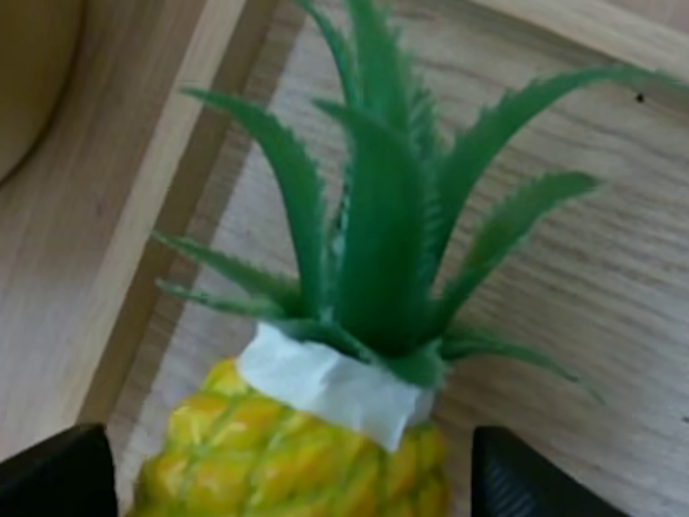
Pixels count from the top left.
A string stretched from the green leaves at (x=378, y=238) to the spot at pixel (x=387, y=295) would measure 0.01 meters.
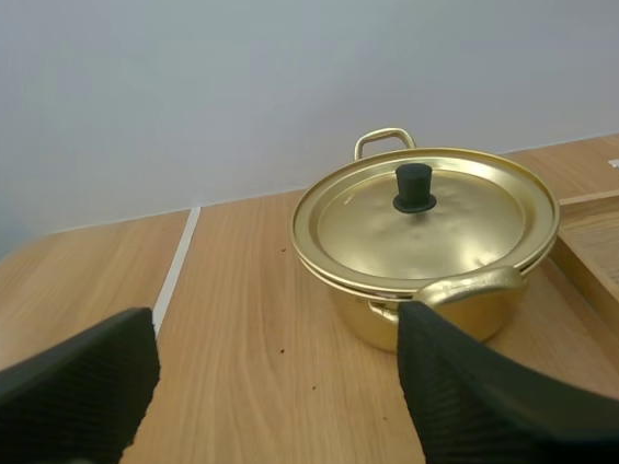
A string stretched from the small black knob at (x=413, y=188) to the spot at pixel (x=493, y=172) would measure 0.08 meters.
